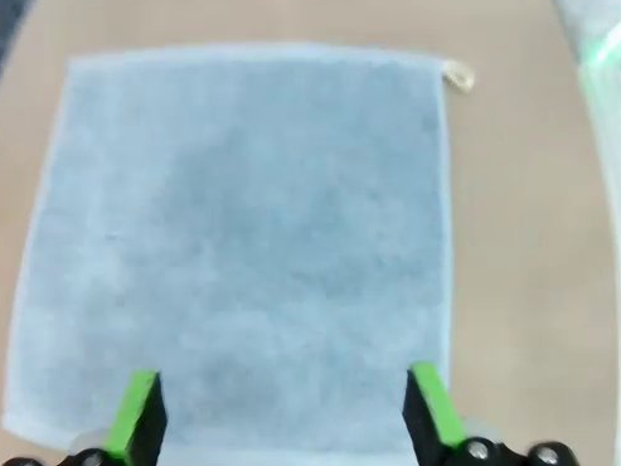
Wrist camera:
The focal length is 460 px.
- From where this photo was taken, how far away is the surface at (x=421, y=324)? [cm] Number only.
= 32
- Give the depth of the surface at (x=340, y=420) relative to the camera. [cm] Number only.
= 30
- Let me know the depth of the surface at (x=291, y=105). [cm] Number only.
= 37
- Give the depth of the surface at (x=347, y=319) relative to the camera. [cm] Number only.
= 32
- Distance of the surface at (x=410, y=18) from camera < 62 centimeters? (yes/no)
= Yes.
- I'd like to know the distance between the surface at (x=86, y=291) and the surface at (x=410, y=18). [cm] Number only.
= 38
